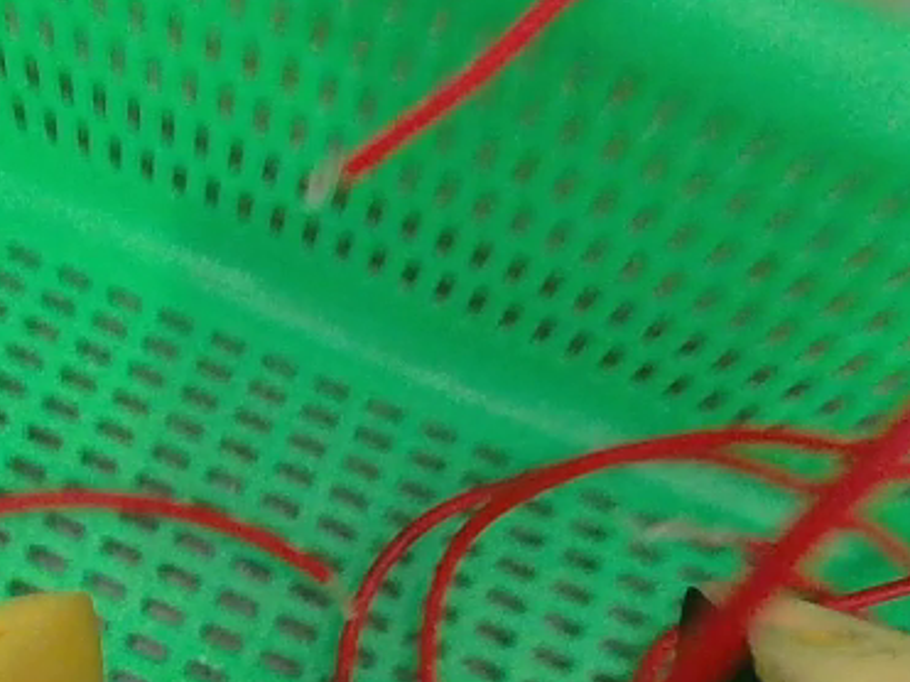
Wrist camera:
Prompt: The distance from the gripper fingertips to the green basket at [84, 57] is what, in cm? Roughly is fine.
Response: Approx. 12 centimeters.

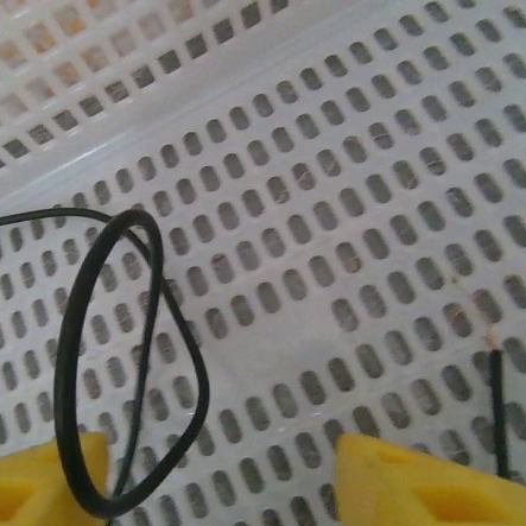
Prompt: The distance from the gripper fingertips to the short black stretch at [499, 410] is what, in cm? Roughly is fine.
Response: Approx. 8 centimeters.

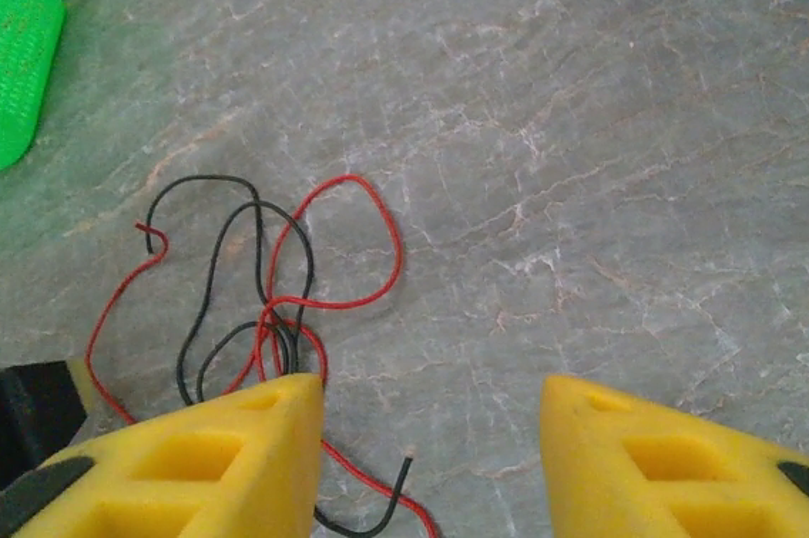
Prompt: The distance from the gripper fingertips to the knot at [268, 308] is what, in cm? Roughly is fine.
Response: Approx. 24 centimeters.

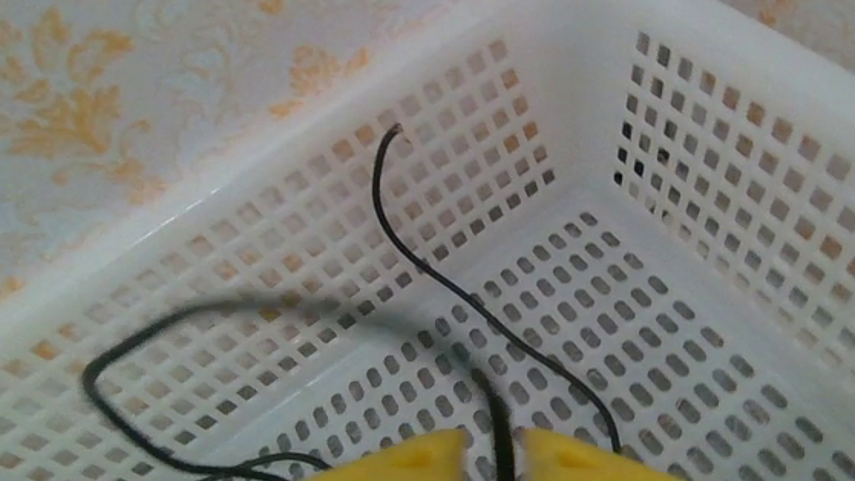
Prompt: The distance from the gripper fingertips to the white basket at [765, 134] is what, in cm? Roughly is fine.
Response: Approx. 15 centimeters.

